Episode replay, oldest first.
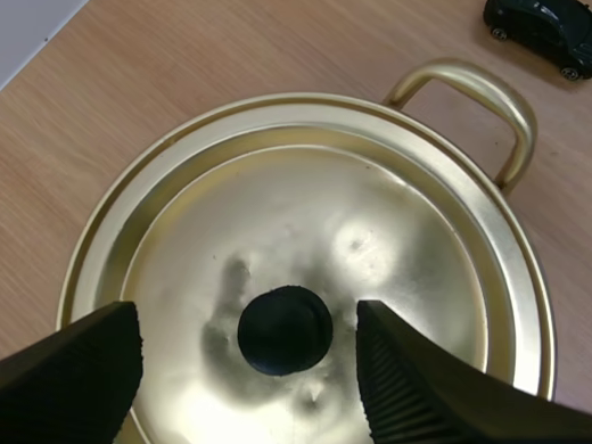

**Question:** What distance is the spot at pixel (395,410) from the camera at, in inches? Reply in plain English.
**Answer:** The spot at pixel (395,410) has a depth from the camera of 3.4 inches.

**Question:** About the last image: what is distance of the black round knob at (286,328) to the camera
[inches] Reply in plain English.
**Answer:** The camera is separated from the black round knob at (286,328) by 5.2 inches.

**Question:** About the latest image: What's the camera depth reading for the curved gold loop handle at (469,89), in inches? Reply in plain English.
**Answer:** Along the camera's viewing axis, the curved gold loop handle at (469,89) is 5.7 inches out.

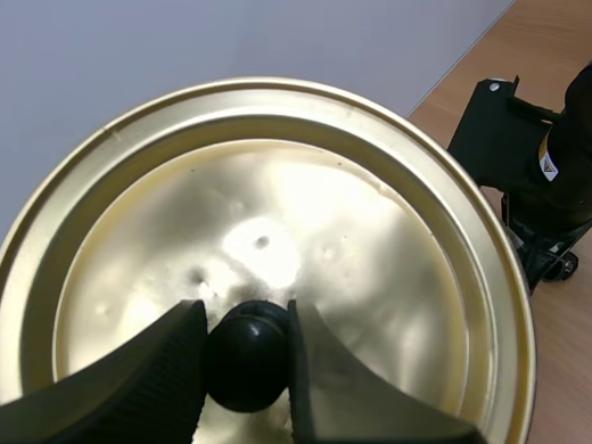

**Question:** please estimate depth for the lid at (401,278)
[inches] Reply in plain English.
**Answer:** The camera is separated from the lid at (401,278) by 5.7 inches.

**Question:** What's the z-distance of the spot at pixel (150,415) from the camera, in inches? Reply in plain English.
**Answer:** The distance from the camera to the spot at pixel (150,415) comes out to 3.3 inches.

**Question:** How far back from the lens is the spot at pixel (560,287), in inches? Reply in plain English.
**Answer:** The z-distance from the camera to the spot at pixel (560,287) is 16.7 inches.

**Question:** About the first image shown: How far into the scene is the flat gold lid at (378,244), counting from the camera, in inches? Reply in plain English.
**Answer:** The distance between the lens and the flat gold lid at (378,244) is 6.1 inches.

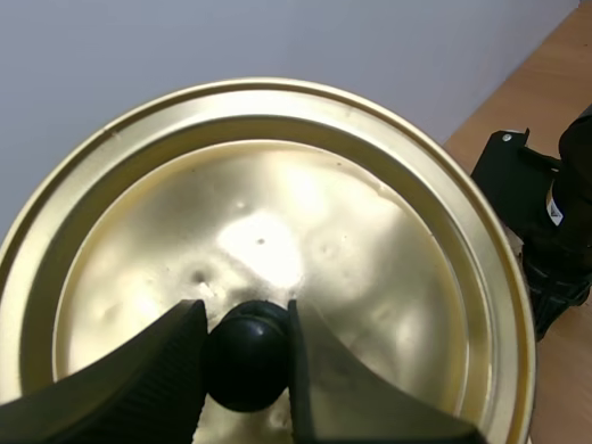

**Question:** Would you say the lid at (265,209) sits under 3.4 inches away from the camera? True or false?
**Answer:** False.

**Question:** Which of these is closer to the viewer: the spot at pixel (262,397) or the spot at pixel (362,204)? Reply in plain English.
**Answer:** Of the spot at pixel (262,397) and the spot at pixel (362,204), the shallower in depth is the spot at pixel (262,397).

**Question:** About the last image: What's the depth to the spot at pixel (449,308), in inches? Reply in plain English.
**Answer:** The estimated depth of the spot at pixel (449,308) from the camera is 5.7 inches.

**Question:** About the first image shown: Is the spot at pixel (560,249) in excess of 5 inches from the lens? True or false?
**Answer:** True.

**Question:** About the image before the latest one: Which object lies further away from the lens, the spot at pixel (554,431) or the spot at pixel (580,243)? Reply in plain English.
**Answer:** Ranking the spot at pixel (554,431) and the spot at pixel (580,243) by depth, the farther comes out as the spot at pixel (580,243).

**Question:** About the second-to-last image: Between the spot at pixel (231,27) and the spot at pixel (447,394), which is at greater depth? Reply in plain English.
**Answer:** For the spot at pixel (231,27) versus the spot at pixel (447,394), the deeper object is the spot at pixel (231,27).

